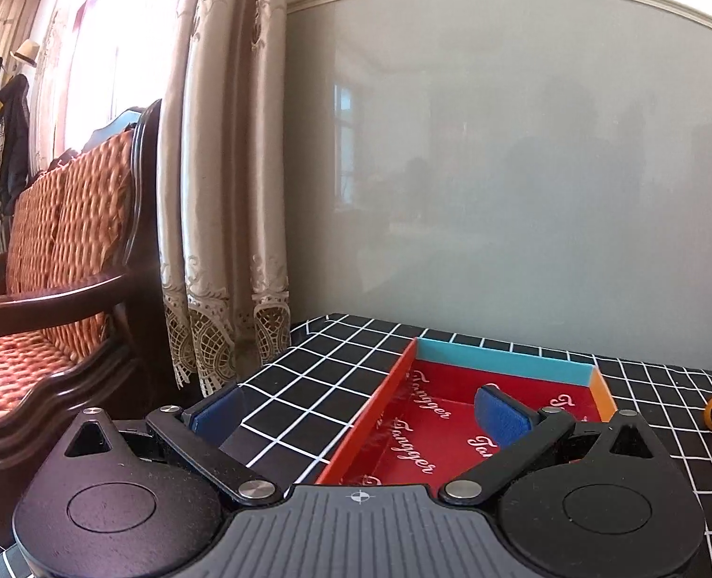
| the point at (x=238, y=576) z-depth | 36 millimeters |
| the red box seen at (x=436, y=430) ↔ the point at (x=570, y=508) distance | 230 millimeters |
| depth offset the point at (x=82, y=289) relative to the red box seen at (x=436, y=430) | 145 millimeters |
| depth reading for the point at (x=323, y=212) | 548 millimeters |
